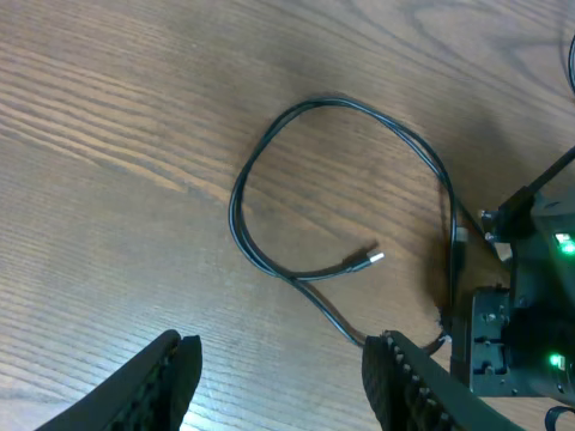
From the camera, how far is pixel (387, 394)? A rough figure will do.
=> Approximately 9 cm.
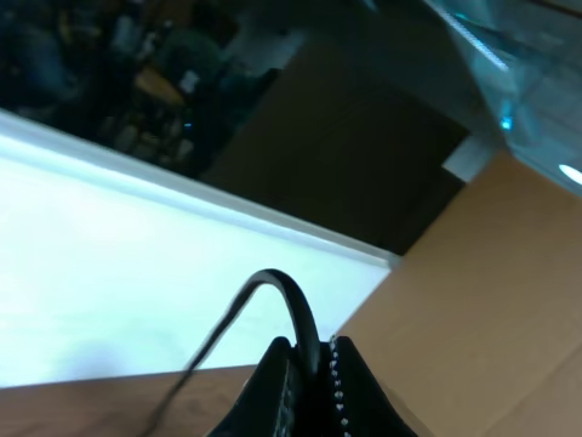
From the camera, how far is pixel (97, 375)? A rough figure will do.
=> Approximately 67 cm.
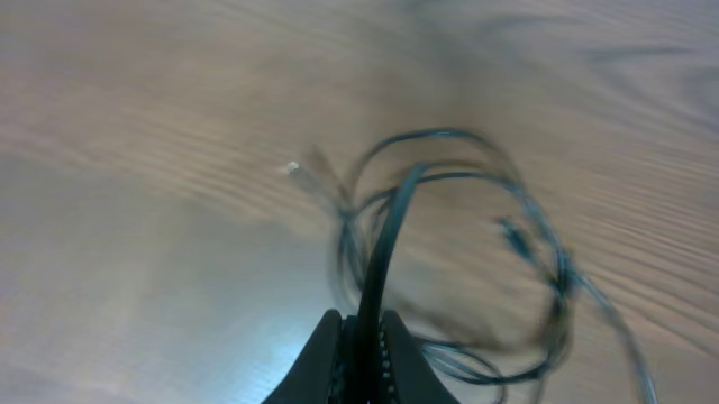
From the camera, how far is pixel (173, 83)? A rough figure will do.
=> Approximately 36 cm.
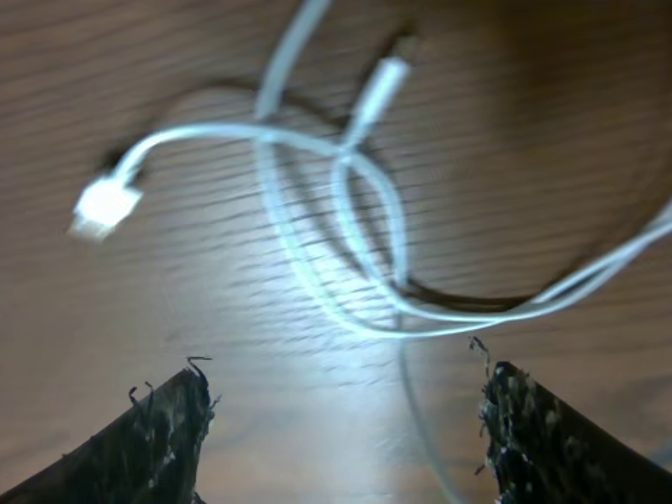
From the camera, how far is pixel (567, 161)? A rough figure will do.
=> Approximately 14 cm.
